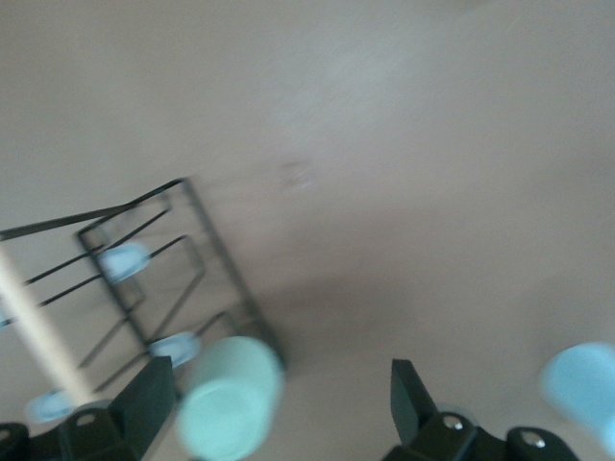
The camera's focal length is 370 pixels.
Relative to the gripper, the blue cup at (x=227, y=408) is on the left.
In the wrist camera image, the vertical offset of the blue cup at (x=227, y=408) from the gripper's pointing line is 0.067 meters down.
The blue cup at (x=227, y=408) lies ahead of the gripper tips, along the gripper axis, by 0.075 meters.
